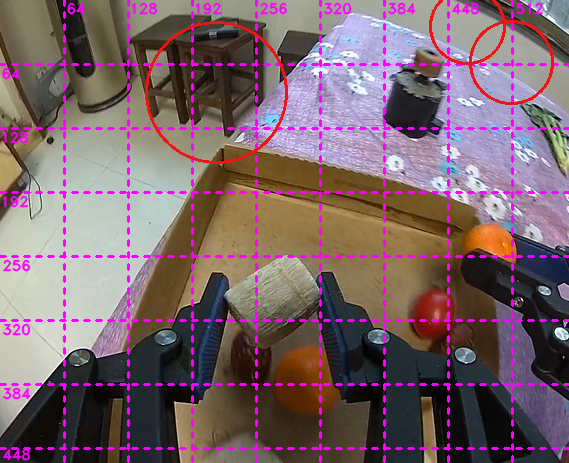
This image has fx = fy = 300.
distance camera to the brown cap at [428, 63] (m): 0.234
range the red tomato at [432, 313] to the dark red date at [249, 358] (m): 0.110
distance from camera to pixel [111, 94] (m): 1.401
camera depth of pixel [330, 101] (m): 0.288
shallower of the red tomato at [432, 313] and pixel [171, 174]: red tomato at [432, 313]
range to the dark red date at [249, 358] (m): 0.139
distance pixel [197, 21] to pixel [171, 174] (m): 0.754
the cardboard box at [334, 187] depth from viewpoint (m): 0.201
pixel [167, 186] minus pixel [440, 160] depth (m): 0.916
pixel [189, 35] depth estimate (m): 1.001
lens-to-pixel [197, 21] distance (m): 1.096
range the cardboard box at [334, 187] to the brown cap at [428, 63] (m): 0.176
